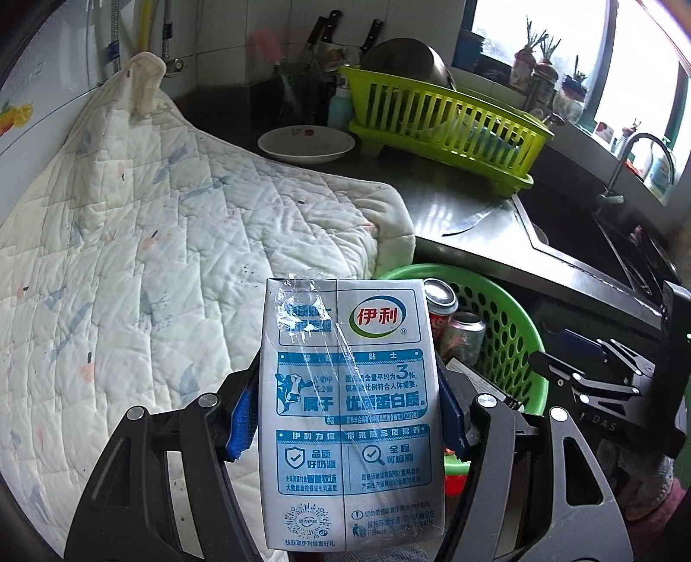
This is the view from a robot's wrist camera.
I'm wondering how far the spot at pixel (470, 400) is from the spot at pixel (567, 182). [centimetres] Answer in JSON.
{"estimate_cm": 93.5}
What's the depth of the spot at pixel (463, 106) in this frame? [centimetres] Answer in JSON.
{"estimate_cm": 36.3}
Using depth, how far is the spot at pixel (166, 143) from the spot at pixel (317, 210)? [centimetres] Answer in JSON.
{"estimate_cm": 32.4}
The spot at pixel (248, 390) and the spot at pixel (463, 106): distance? [centimetres] Answer in JSON.
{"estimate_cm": 50.1}
